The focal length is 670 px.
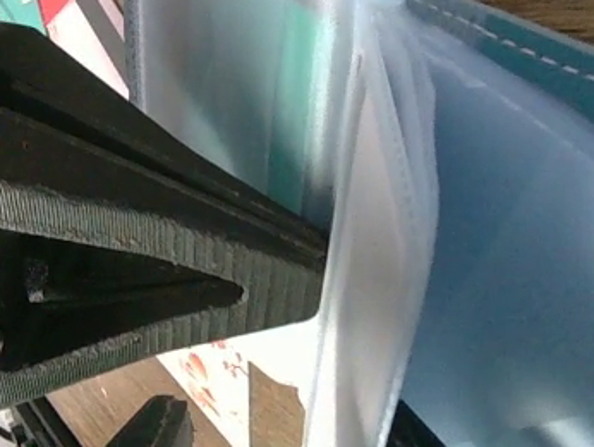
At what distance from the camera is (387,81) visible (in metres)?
0.097

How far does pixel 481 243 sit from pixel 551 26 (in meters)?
0.033

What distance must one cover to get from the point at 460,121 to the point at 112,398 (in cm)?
27.8

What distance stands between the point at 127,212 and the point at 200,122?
0.050 meters

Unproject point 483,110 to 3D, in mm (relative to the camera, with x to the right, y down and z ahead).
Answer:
(26, -16, 94)

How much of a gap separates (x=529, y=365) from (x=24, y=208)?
3.19 inches

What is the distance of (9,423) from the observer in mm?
554

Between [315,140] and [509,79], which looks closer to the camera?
[509,79]

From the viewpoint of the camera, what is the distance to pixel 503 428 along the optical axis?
109 millimetres

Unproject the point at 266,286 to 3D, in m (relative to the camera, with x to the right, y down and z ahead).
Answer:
(-0.006, 0.011, 0.124)

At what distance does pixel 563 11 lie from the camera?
8.5 centimetres

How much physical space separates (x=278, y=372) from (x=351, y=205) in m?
0.079

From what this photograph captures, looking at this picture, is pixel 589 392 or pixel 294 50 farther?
pixel 294 50

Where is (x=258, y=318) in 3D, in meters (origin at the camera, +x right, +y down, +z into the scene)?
(-0.008, 0.018, 0.130)

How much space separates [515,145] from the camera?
0.302ft

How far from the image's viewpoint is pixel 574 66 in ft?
0.277

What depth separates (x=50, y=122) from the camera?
0.120 m

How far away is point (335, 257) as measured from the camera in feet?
0.395

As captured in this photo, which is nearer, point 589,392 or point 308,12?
point 589,392

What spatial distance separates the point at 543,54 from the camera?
87 mm
